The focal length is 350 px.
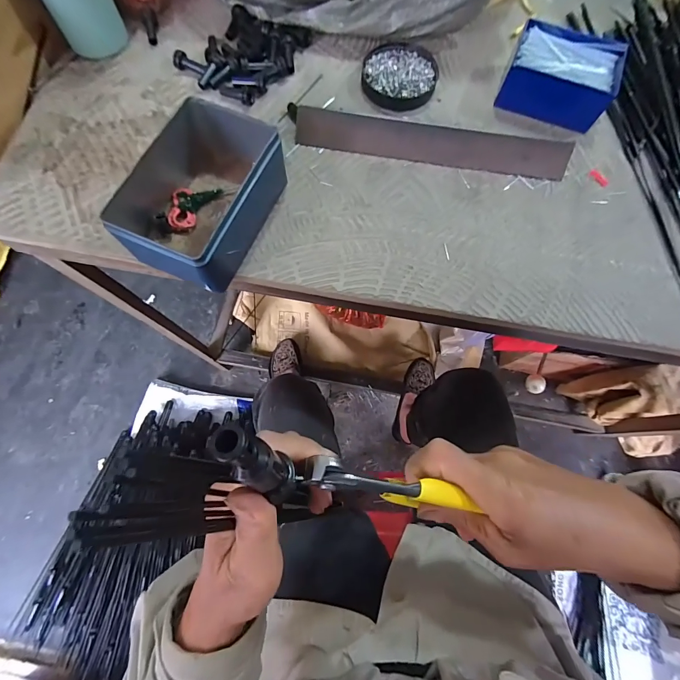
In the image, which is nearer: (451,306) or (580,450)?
(451,306)

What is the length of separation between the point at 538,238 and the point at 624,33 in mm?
330

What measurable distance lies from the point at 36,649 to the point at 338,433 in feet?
3.18

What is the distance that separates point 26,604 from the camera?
970mm

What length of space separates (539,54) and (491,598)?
0.59m

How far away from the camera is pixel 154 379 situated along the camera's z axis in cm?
111.9

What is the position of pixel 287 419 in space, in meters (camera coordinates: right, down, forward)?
(-0.071, 0.107, 0.477)

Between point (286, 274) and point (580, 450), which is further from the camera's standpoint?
point (580, 450)

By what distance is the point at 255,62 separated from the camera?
399 millimetres

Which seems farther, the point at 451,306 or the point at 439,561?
the point at 439,561

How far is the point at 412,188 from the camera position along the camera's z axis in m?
0.37

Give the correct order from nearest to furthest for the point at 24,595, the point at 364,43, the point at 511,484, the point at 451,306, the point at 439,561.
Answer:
the point at 511,484, the point at 451,306, the point at 439,561, the point at 364,43, the point at 24,595

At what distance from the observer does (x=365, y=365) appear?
1.02 metres

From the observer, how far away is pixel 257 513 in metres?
0.16

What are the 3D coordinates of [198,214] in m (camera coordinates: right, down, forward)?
(-0.138, -0.123, 0.344)

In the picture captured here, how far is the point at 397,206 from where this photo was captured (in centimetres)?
36.2

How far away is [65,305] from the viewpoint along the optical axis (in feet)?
3.95

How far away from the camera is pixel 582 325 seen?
0.33m

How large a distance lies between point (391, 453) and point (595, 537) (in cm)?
90.2

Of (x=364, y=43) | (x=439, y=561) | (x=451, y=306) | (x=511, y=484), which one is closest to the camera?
(x=511, y=484)

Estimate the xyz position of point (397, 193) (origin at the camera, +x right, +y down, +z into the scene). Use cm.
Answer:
(6.0, -15.2, 36.6)

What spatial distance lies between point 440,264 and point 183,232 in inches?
9.92

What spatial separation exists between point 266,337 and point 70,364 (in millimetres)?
689
